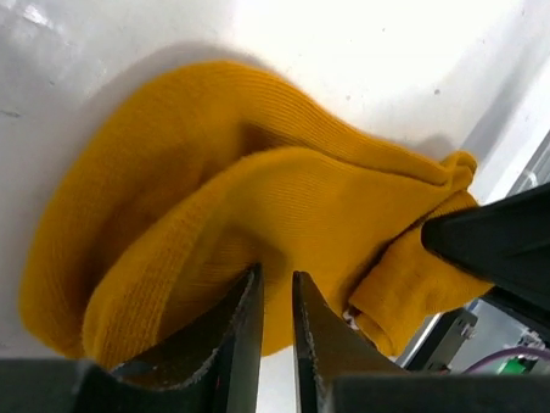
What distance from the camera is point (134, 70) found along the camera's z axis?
96 millimetres

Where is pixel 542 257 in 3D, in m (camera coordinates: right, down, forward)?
(0.108, 0.021, 0.186)

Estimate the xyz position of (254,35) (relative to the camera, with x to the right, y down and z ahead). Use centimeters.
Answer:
(-0.5, -4.0, 11.2)

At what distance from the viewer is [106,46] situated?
0.295ft

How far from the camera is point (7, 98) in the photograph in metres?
0.083

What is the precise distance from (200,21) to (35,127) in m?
0.039

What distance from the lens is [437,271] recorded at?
19.8cm

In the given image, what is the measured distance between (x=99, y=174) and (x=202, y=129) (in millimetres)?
25

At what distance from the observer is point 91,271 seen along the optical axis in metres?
0.106

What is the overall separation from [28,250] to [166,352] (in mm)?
39

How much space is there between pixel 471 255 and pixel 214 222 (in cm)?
12.3

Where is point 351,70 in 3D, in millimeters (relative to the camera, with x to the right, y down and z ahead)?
(23, -40, 142)

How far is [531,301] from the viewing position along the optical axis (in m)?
0.185

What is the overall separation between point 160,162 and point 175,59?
2.2 cm

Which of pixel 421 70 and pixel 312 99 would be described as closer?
pixel 312 99

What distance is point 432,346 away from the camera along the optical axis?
1.120 feet

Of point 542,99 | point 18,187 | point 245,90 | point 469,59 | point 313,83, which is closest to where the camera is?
point 18,187

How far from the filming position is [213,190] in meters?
0.112

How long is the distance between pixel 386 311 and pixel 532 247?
2.53 inches

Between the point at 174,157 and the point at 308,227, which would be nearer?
the point at 174,157

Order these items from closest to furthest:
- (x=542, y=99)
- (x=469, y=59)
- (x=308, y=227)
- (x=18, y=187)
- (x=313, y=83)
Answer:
(x=18, y=187) < (x=313, y=83) < (x=308, y=227) < (x=469, y=59) < (x=542, y=99)

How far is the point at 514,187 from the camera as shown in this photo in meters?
0.320

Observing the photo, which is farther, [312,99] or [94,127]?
[312,99]
